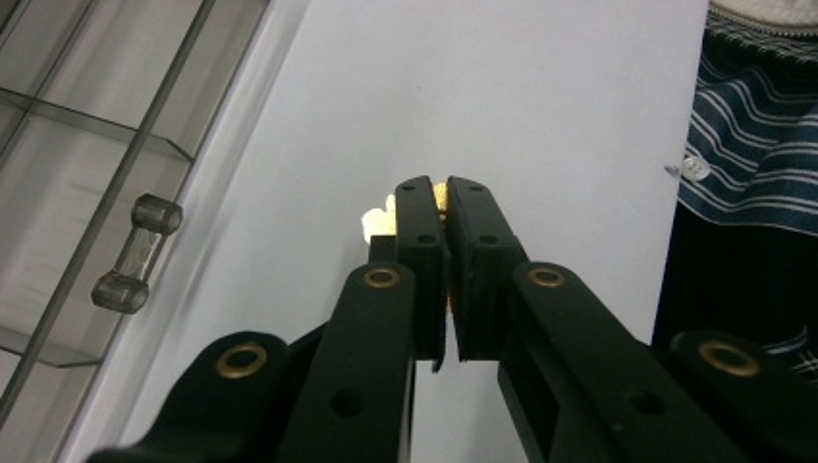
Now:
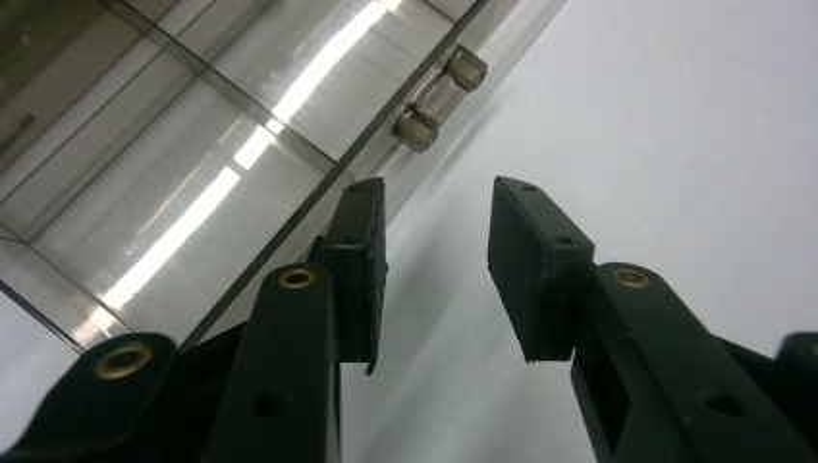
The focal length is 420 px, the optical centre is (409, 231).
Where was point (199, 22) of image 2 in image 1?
out of view
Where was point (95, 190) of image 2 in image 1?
out of view
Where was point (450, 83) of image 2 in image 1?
[144, 235]
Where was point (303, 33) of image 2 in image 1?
[21, 215]
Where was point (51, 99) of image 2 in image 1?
out of view
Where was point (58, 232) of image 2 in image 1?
out of view
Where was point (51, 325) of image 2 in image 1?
out of view
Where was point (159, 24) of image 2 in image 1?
out of view
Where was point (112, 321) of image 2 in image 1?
out of view
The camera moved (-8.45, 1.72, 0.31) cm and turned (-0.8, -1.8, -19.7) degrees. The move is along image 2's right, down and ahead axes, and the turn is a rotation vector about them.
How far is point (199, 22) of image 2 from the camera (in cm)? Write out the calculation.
Same point in image 1: out of view, so can't triangulate
Depth by eye ≈ 14.6 cm
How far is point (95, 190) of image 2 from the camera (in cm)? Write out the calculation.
Same point in image 1: out of view, so can't triangulate
Depth by eye ≈ 13.1 cm
